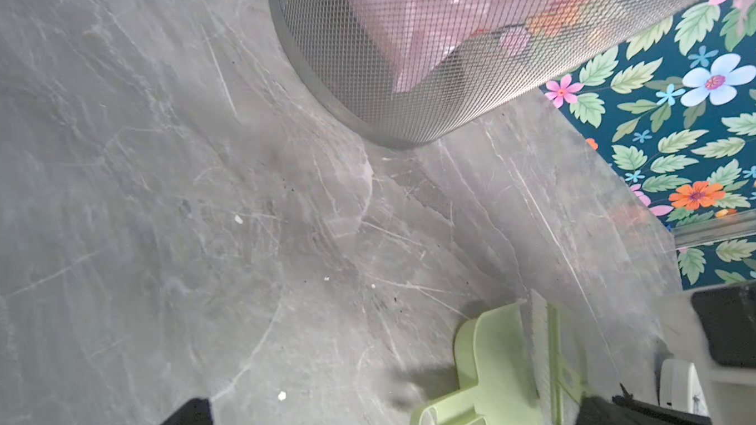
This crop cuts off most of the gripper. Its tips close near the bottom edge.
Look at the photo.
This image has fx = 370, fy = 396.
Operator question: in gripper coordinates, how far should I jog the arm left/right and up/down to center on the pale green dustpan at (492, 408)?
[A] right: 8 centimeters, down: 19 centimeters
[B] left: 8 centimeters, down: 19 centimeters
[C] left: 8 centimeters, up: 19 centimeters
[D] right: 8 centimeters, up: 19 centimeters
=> [A]
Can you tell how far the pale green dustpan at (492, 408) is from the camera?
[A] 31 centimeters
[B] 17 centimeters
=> [A]
